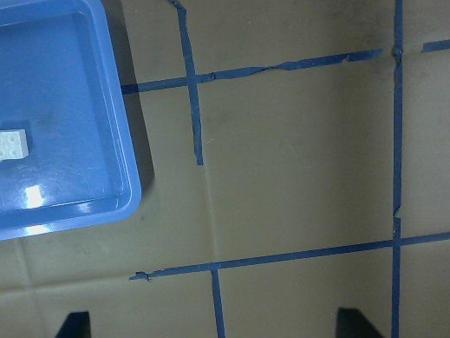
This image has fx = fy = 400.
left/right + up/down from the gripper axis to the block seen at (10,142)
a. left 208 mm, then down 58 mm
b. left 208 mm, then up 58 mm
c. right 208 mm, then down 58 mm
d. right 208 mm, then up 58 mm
b

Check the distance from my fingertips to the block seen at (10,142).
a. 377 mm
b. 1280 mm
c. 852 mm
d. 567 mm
a

